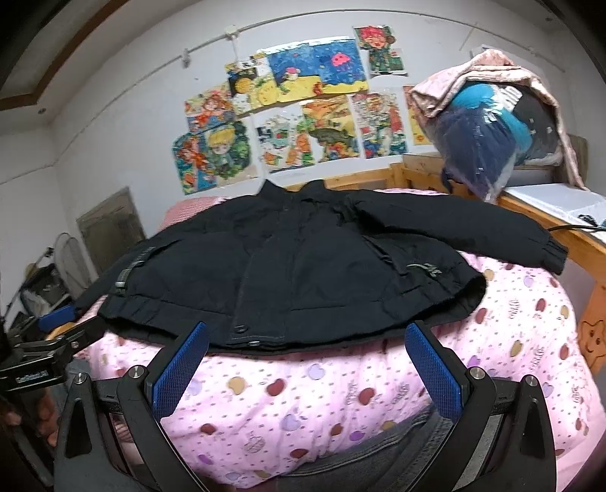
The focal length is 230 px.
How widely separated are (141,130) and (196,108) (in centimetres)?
44.3

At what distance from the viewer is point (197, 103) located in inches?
40.95

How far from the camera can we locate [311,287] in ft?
0.768

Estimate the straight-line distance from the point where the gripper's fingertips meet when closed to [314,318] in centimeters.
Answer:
7.1

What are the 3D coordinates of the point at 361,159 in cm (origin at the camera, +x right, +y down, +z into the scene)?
(29.6, -51.5, 115.6)

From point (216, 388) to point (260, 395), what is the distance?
38 mm

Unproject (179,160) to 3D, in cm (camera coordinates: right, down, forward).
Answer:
(-76.3, -57.9, 118.6)

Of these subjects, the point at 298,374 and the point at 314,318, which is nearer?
the point at 298,374

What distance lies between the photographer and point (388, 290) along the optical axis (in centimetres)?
21.4

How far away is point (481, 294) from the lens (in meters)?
0.184

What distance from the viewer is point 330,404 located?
0.481 feet

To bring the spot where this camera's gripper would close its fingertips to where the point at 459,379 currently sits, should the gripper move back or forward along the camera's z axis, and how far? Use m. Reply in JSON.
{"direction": "back", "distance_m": 0.070}

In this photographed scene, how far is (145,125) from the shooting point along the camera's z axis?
1075 millimetres

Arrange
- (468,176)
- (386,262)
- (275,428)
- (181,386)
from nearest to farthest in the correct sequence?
1. (181,386)
2. (275,428)
3. (386,262)
4. (468,176)

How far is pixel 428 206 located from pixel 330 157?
90.0cm

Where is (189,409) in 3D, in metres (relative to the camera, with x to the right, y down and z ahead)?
(-0.090, 0.119, 0.138)

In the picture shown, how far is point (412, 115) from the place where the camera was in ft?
3.370

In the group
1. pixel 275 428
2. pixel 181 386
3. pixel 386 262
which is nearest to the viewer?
pixel 181 386

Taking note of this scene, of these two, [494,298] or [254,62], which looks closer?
[494,298]

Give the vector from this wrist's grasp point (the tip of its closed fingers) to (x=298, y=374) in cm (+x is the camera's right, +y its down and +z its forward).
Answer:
(-0.6, 5.1, 3.0)

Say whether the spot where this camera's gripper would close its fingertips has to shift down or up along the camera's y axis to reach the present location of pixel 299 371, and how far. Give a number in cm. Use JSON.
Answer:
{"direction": "down", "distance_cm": 4.9}

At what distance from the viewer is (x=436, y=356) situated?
0.075 m

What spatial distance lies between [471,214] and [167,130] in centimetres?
154.1

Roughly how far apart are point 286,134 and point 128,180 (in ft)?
3.767

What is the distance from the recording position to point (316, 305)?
21.2 cm

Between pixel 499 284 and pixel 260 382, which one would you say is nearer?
pixel 260 382

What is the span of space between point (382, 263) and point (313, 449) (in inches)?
8.04
